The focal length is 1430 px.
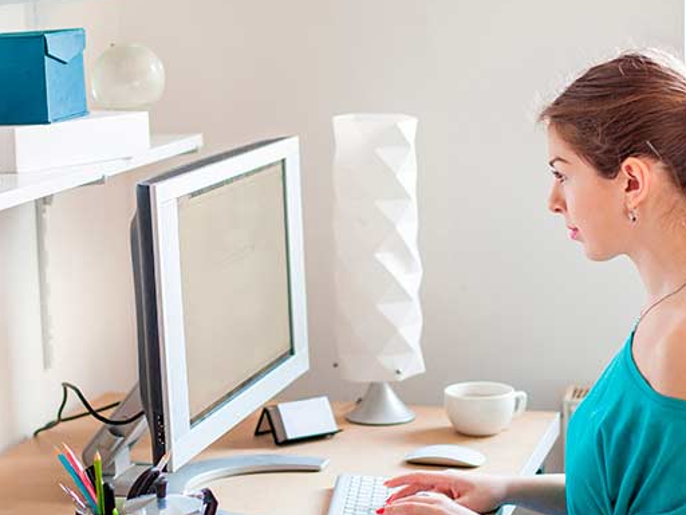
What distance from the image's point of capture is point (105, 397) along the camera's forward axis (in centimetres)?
251

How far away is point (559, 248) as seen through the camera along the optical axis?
2.49m

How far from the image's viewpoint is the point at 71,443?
2250mm

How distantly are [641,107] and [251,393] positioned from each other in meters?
0.72

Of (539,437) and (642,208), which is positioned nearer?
(642,208)

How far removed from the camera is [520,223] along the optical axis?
250cm

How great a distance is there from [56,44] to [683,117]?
813 millimetres

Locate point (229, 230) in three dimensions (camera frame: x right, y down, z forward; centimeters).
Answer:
(-16, -4, 196)

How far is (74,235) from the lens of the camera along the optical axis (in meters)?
2.44

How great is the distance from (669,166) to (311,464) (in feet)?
2.36

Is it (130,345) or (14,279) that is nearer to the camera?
(14,279)

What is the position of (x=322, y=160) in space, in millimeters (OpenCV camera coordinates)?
(-38, -175, 2573)

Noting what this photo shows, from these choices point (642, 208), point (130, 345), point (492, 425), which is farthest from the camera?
point (130, 345)

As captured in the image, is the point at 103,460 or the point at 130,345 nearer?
the point at 103,460

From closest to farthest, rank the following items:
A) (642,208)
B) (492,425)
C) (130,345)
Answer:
(642,208) → (492,425) → (130,345)

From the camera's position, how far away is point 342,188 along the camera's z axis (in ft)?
7.43

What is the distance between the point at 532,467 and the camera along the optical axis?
209cm

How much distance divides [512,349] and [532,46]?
1.76 feet

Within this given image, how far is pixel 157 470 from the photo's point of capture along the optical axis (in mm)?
1650

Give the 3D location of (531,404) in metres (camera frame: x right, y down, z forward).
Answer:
(0.34, 0.26, 2.54)

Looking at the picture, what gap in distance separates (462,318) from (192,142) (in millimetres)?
601

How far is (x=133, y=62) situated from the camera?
218cm

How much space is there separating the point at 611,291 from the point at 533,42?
454 millimetres
